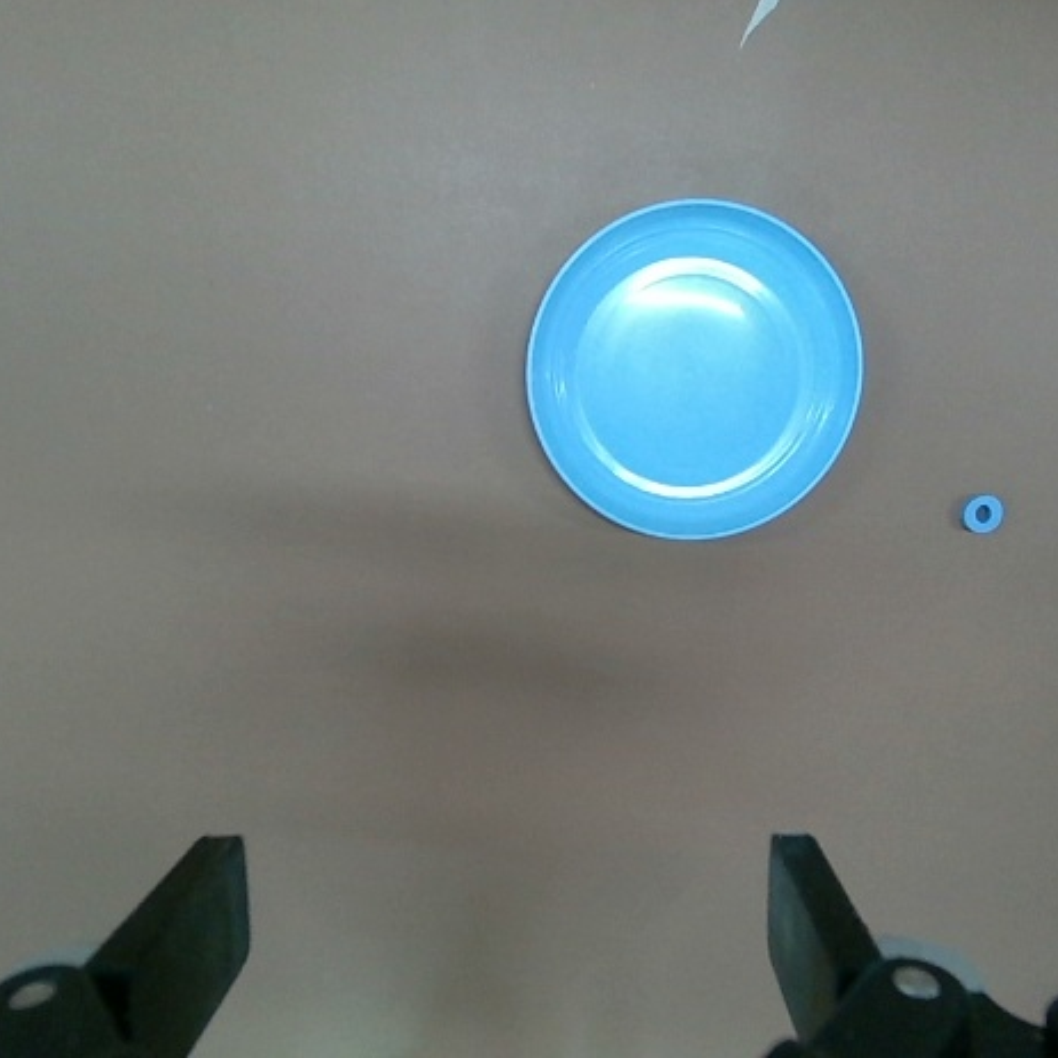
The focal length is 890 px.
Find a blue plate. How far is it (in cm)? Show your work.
Location: (693, 371)
Endpoints: (695, 199), (695, 538)
Size in pixels = 538 − 199 = 339 px
Real size ≈ 19.8 cm
Depth = focal length × real size ÷ size in pixels = 890 × 19.8 ÷ 339 = 52.0 cm
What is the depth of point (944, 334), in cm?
54.3
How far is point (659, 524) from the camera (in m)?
0.542
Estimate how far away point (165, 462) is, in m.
0.539
